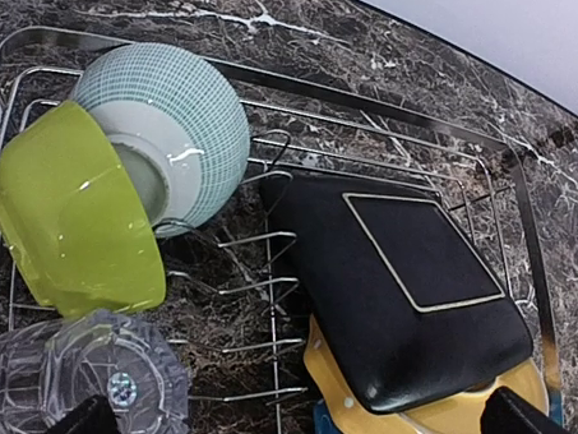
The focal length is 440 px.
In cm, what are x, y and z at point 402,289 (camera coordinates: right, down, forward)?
(6.6, 4.2, 24.8)

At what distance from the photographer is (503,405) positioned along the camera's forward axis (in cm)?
8.4

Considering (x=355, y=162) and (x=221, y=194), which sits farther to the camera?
(x=355, y=162)

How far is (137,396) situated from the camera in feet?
0.513

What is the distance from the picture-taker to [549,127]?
26.15 inches

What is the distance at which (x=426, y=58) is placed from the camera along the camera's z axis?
53.3 cm

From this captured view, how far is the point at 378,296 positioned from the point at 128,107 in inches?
6.49

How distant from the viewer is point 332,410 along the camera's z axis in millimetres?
231

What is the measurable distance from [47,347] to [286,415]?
0.690 feet

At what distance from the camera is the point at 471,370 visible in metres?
0.238

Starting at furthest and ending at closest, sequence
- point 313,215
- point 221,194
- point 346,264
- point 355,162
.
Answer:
point 355,162, point 313,215, point 346,264, point 221,194

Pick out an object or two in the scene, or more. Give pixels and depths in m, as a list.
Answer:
- pale-green bowl (169, 124): 0.190 m
- yellow-green bowl (74, 208): 0.155 m

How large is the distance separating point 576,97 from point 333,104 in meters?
0.649

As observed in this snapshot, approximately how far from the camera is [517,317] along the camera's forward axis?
288mm

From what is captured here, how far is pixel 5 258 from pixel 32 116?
0.349ft

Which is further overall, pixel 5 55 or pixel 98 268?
pixel 5 55

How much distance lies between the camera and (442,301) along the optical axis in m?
0.255

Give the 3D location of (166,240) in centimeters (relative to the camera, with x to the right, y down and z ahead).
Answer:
(-8.7, 1.7, 30.3)
